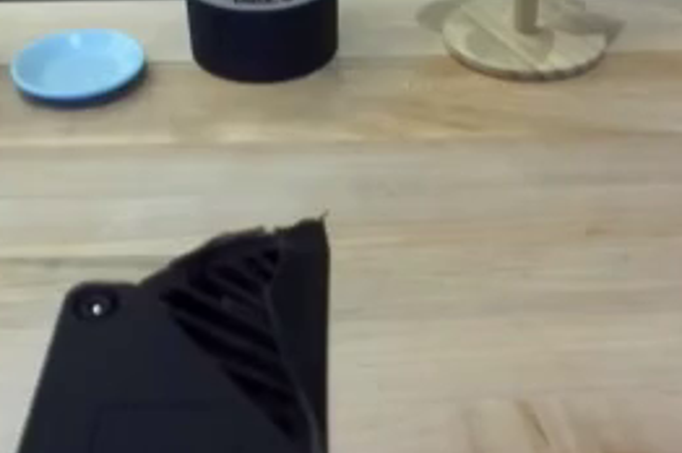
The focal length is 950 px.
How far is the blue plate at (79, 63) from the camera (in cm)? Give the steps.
Actual size ≈ 7.9 cm
Edges: (11, 66), (144, 66)
Size in the image = 144 − 11 = 133 px
Distance from the camera = focal length × actual size / size in the image = 950 × 7.9 / 133 = 56.4 cm
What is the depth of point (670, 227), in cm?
45.7
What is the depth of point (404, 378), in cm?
38.4
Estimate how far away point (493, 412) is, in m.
0.370
